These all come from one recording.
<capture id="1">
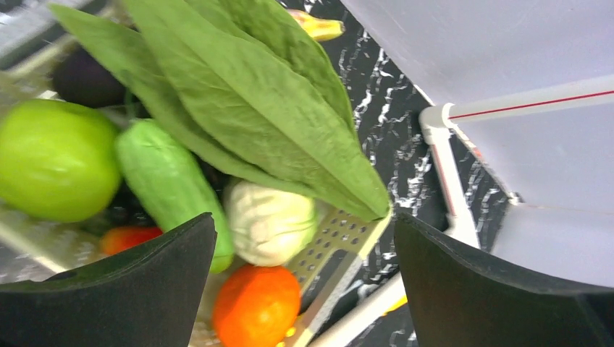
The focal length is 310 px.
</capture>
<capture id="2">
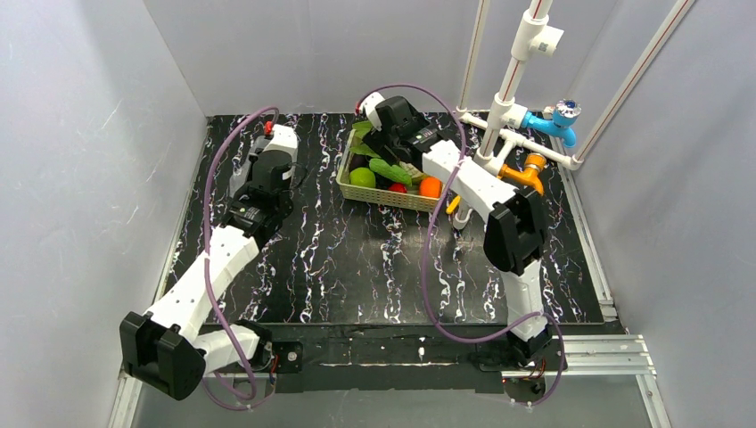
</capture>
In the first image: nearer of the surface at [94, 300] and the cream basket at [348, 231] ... surface at [94, 300]
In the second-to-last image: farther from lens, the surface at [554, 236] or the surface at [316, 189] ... surface at [554, 236]
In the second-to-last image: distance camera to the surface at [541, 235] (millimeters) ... 565
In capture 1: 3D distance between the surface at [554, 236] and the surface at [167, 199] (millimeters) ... 639
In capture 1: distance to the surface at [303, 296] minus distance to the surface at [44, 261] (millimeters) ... 136
